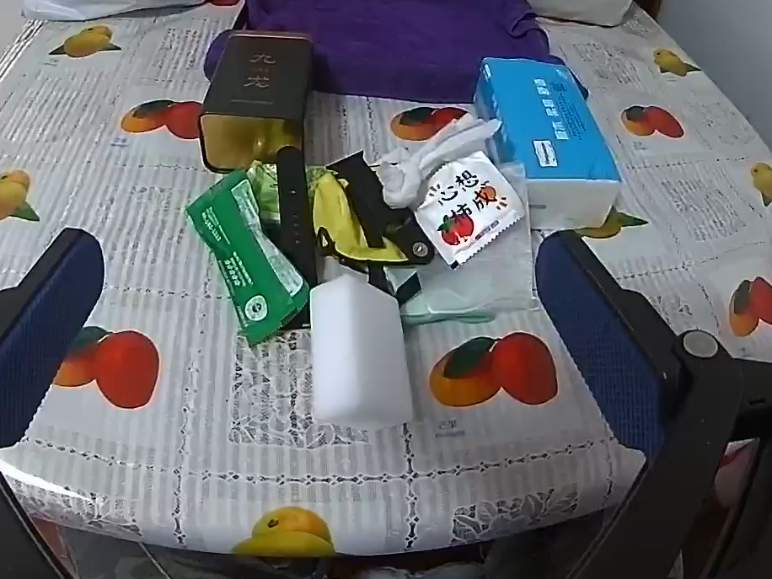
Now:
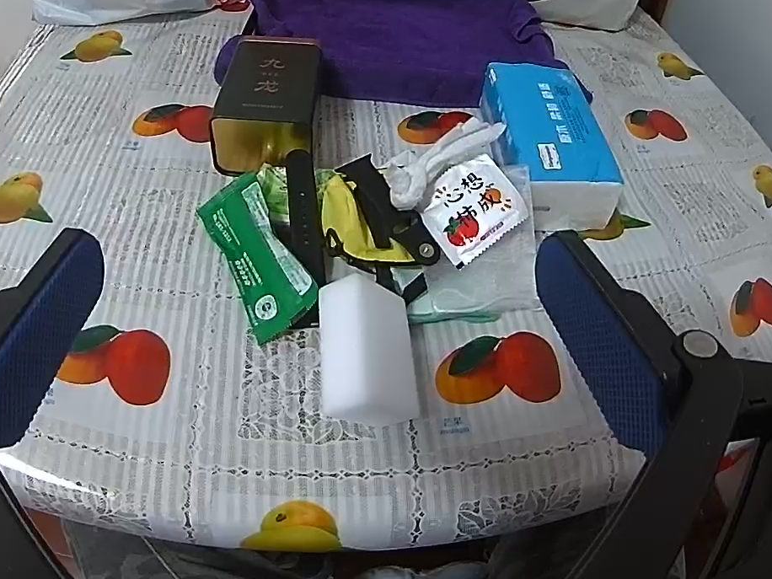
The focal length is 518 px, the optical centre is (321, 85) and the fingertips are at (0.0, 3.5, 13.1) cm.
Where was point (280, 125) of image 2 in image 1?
[271, 121]
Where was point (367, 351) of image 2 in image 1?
[360, 353]
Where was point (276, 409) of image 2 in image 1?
[267, 412]
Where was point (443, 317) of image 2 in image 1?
[438, 318]
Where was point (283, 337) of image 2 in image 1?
[274, 338]
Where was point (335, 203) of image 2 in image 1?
[327, 201]
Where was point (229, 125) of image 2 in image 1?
[219, 122]
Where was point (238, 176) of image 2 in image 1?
[227, 173]
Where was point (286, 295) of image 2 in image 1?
[276, 295]
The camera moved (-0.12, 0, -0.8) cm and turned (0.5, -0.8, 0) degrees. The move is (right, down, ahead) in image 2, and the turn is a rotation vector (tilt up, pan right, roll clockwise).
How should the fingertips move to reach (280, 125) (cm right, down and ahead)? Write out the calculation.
In image 1: (271, 121)
Lens distortion: small
Without the rotation = (271, 121) rotated by (-0.5, 0.8, 0) degrees = (278, 125)
Disparity in x = 278 - 280 = -2 px, too small to triangulate
Depth ~ 38.1 cm
Right of the camera = (x - centre x) * depth / focal length = (280 - 321) * 38.1 / 518 = -3.0 cm
Down from the camera = (y - centre y) * depth / focal length = (125 - 85) * 38.1 / 518 = 2.9 cm
Offset = (right, down, depth) - fingertips = (-3.0, 2.9, 38.1) - (0.0, 3.5, 13.1) = (-3.0, -0.6, 25.0) cm
Is that point where the fingertips would close? no
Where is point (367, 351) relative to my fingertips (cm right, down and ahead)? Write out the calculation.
In image 1: (360, 353)
Lens distortion: too large to triangulate
Depth ~ 24.5 cm
Right of the camera ~ 2.4 cm
Down from the camera ~ 13.9 cm
Offset = (right, down, depth) - fingertips = (2.4, 13.9, 24.5) - (0.0, 3.5, 13.1) = (2.4, 10.4, 11.4) cm
Is that point where the fingertips would close? no
